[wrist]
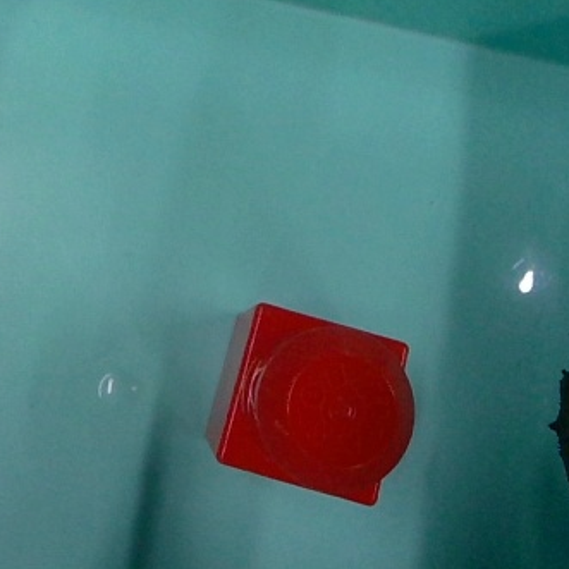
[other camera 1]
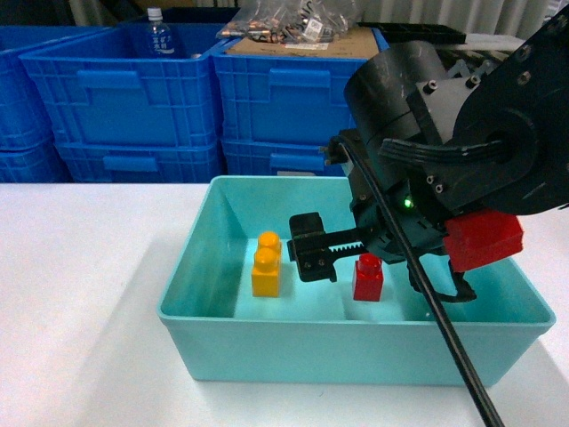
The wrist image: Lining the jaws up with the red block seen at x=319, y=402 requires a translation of 10 mm right and 13 mm down.
